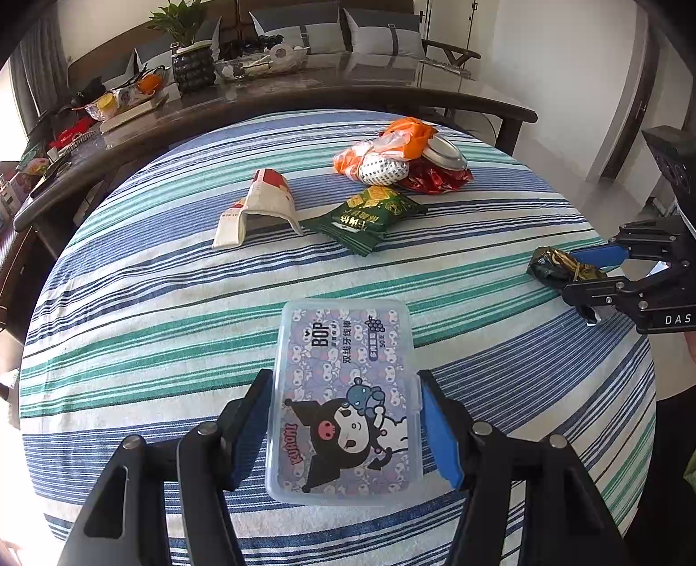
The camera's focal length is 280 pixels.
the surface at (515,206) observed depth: 0.25 metres
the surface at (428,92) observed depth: 0.44 metres
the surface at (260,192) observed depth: 0.19 metres
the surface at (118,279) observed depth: 0.17 metres
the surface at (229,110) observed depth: 0.35 metres
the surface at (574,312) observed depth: 0.17 metres
